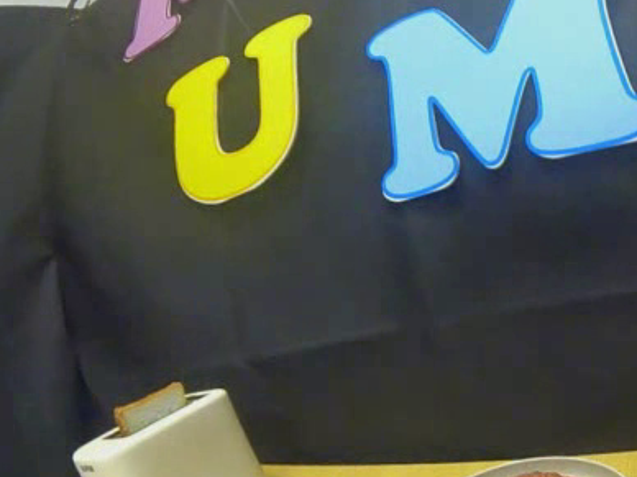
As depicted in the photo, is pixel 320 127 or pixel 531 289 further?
pixel 320 127

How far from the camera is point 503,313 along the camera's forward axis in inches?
22.65

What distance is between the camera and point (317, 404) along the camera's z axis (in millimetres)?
739

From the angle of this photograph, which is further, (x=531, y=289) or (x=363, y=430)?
(x=363, y=430)

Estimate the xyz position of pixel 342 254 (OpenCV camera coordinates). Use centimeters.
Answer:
(3.2, 2.5, 71.2)

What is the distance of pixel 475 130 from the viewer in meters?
0.597

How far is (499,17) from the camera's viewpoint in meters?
0.586

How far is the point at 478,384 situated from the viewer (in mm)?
595

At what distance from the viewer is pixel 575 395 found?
20.48 inches

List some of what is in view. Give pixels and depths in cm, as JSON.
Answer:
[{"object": "boxy white toaster", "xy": [173, 466], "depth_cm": 55.6}]

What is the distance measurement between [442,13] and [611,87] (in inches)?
10.08

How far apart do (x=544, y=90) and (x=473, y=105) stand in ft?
0.280

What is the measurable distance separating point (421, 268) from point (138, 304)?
0.575 metres

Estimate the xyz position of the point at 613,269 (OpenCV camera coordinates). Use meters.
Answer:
(0.302, 0.030, 0.497)

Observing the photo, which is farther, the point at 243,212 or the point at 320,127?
the point at 243,212

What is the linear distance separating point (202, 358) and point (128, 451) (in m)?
0.351

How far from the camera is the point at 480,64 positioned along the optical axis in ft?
1.956

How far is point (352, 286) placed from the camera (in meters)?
0.702
